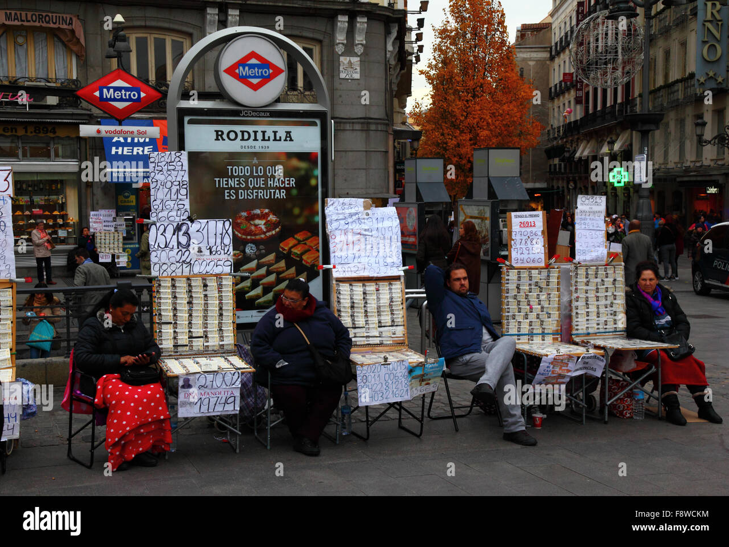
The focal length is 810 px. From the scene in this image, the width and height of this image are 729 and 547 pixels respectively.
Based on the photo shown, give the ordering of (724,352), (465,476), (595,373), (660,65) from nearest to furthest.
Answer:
(465,476) < (595,373) < (724,352) < (660,65)

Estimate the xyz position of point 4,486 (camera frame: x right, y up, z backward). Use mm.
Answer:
(-2529, -1495, -5676)

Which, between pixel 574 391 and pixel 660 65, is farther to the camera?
pixel 660 65

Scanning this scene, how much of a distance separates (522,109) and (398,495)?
39.7 metres

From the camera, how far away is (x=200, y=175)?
811cm

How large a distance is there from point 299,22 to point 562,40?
152 ft

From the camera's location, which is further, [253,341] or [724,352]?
[724,352]

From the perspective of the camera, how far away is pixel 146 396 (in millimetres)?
6140

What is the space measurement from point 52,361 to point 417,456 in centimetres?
410

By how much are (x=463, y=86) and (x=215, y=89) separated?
21.0 metres

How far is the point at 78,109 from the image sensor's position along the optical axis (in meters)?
22.4

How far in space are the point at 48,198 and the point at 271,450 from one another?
18161mm

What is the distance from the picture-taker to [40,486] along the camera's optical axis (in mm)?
5699

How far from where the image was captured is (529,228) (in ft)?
26.8

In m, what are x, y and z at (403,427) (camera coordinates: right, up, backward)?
(0.36, -1.42, -7.45)

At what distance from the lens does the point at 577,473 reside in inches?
240

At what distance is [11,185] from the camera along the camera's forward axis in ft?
22.9

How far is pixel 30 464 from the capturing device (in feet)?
20.4

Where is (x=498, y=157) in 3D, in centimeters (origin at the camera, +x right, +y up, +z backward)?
(245, 211, -1471)

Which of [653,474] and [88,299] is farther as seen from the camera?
[88,299]

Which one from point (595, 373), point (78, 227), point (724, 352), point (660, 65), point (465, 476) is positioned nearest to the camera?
point (465, 476)

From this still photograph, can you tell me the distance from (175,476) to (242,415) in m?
1.34

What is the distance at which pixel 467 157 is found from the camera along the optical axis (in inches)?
1658
